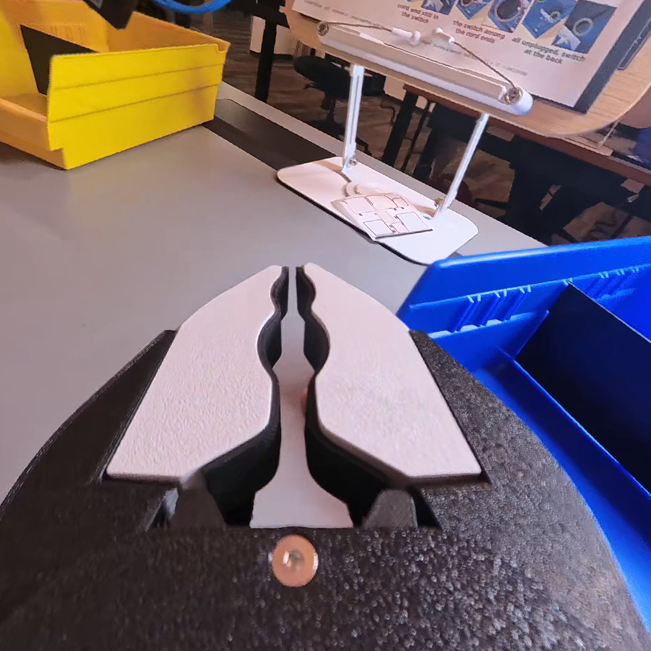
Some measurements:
i need the depth for the spot at (283, 99)
Answer in a sentence.
The distance from the camera to the spot at (283, 99) comes out to 341.7 centimetres.
How far into the scene is the spot at (346, 297), counting from the camera? Answer in a sentence.
Relative to the camera, the spot at (346, 297) sits at a depth of 10.9 centimetres.
From the viewpoint of this shot, is the spot at (458, 359) under 20 centimetres away?
no
distance the spot at (283, 99) and the spot at (346, 297)
Answer in a sentence.
The distance separating the spot at (283, 99) and the spot at (346, 297) is roughly 397.3 centimetres.
